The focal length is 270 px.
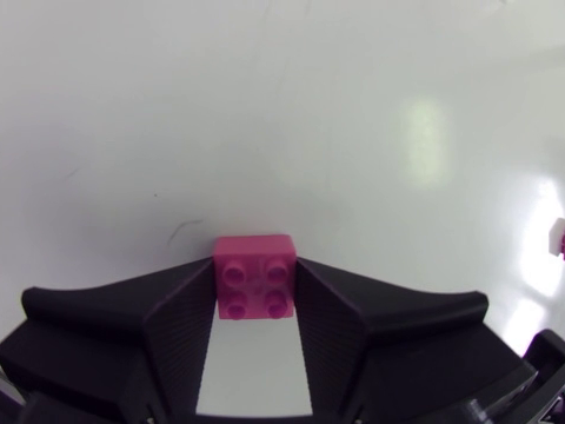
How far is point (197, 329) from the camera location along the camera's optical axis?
7.9cm

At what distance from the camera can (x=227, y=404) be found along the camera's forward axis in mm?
146

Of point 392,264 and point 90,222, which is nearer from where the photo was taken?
point 90,222

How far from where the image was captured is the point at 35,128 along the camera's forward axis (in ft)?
0.300

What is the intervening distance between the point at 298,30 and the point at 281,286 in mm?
111

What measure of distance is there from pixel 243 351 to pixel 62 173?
0.445 ft

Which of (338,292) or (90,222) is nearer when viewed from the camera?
(338,292)

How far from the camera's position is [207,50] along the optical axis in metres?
0.097

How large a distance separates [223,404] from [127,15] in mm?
239

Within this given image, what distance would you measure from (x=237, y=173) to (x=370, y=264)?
8.0 centimetres

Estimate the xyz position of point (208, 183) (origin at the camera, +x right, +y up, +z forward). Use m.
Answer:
(-0.031, 0.012, 0.111)

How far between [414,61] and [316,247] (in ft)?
0.353

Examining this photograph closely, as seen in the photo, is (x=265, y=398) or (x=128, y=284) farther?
(x=265, y=398)

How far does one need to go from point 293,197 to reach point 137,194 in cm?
7.1

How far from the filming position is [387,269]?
0.133 meters

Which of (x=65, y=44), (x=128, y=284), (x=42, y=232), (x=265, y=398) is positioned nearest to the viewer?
(x=128, y=284)

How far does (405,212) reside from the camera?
12.7 cm

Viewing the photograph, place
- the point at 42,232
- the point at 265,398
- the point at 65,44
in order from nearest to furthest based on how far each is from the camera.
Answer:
1. the point at 65,44
2. the point at 42,232
3. the point at 265,398

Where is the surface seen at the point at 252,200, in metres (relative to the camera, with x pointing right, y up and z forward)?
(-0.013, 0.005, 0.115)

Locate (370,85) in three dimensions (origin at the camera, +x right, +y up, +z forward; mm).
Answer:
(42, 58, 110)

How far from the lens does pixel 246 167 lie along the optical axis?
11.1 centimetres

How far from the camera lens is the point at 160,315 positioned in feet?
0.162

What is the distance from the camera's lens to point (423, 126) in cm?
11.8
